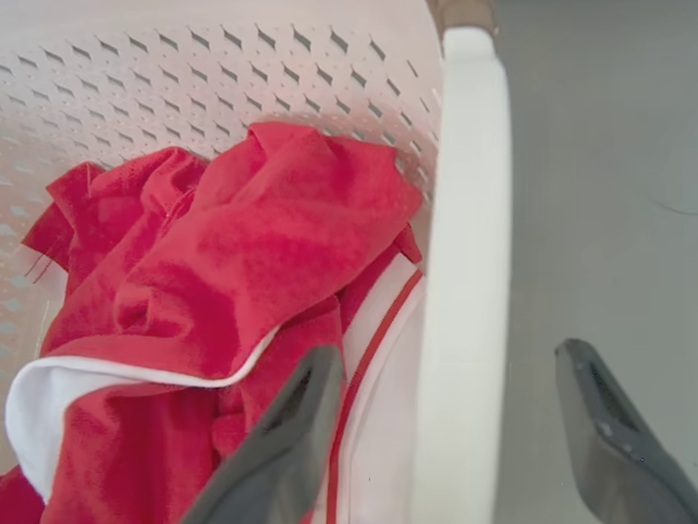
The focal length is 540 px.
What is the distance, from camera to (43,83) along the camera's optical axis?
21.7 cm

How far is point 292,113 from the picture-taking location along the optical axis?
0.198 metres

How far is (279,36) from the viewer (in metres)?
0.175

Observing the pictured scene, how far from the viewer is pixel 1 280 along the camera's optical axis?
25.1cm

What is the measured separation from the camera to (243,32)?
0.180 metres

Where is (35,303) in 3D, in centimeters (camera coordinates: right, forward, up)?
(-13.8, 26.0, -1.9)

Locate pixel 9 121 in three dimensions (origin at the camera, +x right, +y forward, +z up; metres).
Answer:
(-0.128, 0.229, 0.053)

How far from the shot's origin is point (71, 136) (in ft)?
0.781

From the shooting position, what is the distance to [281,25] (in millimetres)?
172

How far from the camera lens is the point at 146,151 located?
0.239 m

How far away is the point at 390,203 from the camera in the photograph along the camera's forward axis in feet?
0.555
